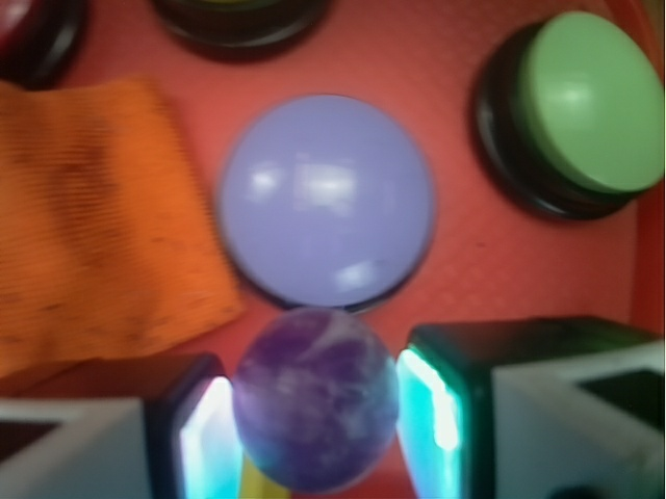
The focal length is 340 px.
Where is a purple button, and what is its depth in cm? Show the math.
Position in the image: (327, 200)
Edge pixels: (220, 197), (433, 205)
Span in pixels = √((433 - 220)² + (205 - 197)²) = 213 px
True span ≈ 6.9 cm
Distance from the camera = focal length · true span / span in pixels = 340 · 6.9 / 213 = 11.0 cm
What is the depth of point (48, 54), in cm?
13.6
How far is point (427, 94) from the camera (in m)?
0.143
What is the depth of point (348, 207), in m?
0.107
